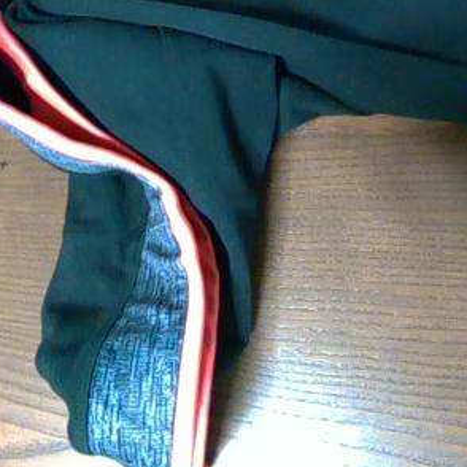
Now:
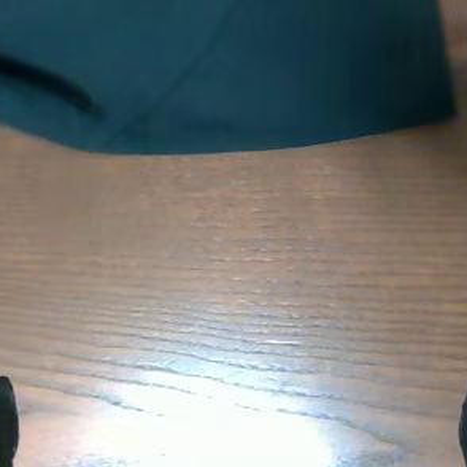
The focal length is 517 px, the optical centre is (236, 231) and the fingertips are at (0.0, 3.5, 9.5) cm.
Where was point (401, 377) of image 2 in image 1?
[444, 433]
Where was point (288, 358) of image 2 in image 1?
[331, 408]
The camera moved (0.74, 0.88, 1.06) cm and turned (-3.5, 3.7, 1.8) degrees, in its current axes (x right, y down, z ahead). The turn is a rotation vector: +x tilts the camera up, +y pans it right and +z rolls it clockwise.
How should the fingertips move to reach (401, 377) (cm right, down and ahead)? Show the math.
In image 1: (444, 433)
Lens distortion: small, but the point shifts too little to triangulate reliably
Depth ≈ 24.2 cm
Right of the camera = (x − centre x) × depth / focal length = (401 − 236) × 24.2 / 517 = 7.7 cm
Down from the camera = (y − centre y) × depth / focal length = (377 − 231) × 24.2 / 517 = 6.8 cm
Offset = (right, down, depth) − fingertips = (7.7, 6.8, 24.2) − (0.0, 3.5, 9.5) = (7.7, 3.3, 14.7) cm
Between the fingers? no
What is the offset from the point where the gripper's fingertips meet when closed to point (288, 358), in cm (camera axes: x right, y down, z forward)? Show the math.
In image 1: (331, 408)
Lens distortion: small
With the camera's turn undone = (331, 408) rotated by (3.5, -3.7, -1.8) degrees = (300, 369)
Parallax in x = 300 − 288 = 12 px
Pixels from centre = 300 − 236 = 64 px
Depth = (focal length × move right − pixels from centre × move ahead) / parallax = (517 × 0.74 − 64 × 1.06) / 12 = (382.58 − 67.84) / 12 = 314.74 / 12 = 26.2 cm
Right of the camera = (x − centre x) × depth / focal length = (288 − 236) × 26.2 / 517 = 2.6 cm
Down from the camera = (y − centre y) × depth / focal length = (358 − 231) × 26.2 / 517 = 6.4 cm
Offset = (right, down, depth) − fingertips = (2.6, 6.4, 26.2) − (0.0, 3.5, 9.5) = (2.6, 2.9, 16.7) cm
Between the fingers? no
